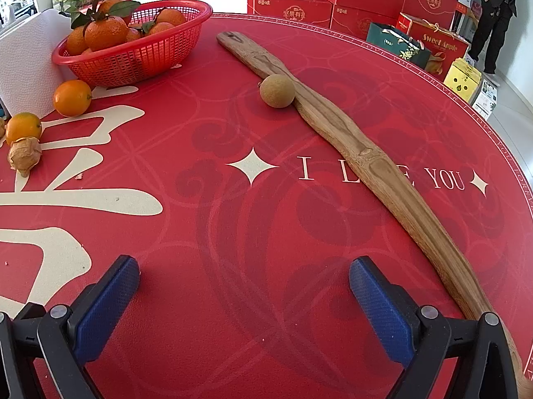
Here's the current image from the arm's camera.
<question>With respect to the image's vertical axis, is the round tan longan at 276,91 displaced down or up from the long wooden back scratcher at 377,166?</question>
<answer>Up</answer>
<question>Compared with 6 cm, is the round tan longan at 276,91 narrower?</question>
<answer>Yes</answer>
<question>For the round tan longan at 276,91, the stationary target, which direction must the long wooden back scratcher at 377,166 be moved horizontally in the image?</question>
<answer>Left</answer>
